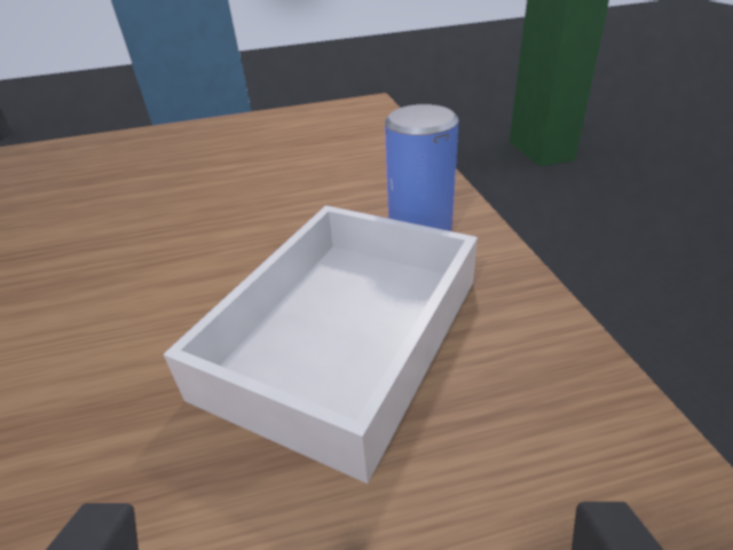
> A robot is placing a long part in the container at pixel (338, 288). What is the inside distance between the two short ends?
0.195 meters
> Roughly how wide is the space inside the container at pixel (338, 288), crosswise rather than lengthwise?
0.133 meters
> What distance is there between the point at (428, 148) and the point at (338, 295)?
0.149 meters
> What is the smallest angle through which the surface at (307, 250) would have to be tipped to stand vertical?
0°
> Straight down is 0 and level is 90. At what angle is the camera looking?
52°
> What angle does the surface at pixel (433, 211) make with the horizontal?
90°
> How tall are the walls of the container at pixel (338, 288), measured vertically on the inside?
0.041 meters
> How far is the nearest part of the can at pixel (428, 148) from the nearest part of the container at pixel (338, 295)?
0.029 meters
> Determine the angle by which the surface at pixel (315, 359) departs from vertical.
90°
